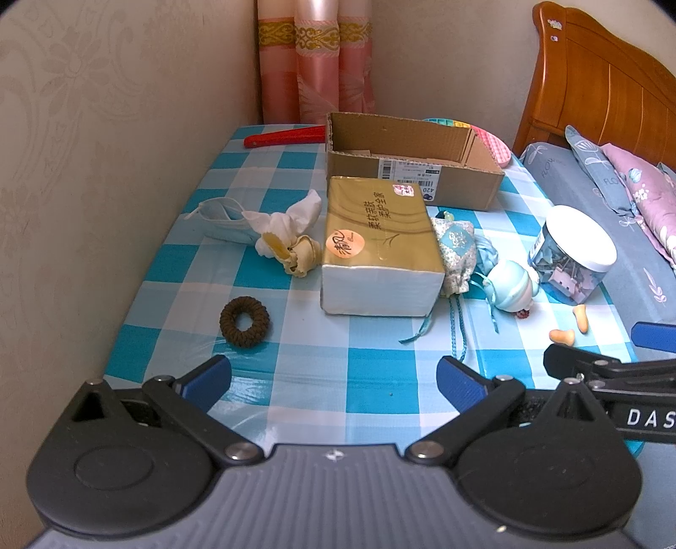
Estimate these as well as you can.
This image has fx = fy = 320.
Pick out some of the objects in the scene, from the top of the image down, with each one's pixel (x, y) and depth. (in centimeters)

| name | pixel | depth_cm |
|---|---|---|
| open cardboard box | [452, 167] | 33.0 |
| crumpled white tissue | [301, 216] | 31.2 |
| white face mask | [224, 219] | 30.1 |
| floral fabric sachet | [457, 246] | 26.7 |
| light blue ball ornament | [508, 286] | 24.7 |
| peanut | [579, 311] | 26.2 |
| brown hair tie | [259, 315] | 24.9 |
| peanut | [566, 337] | 24.0 |

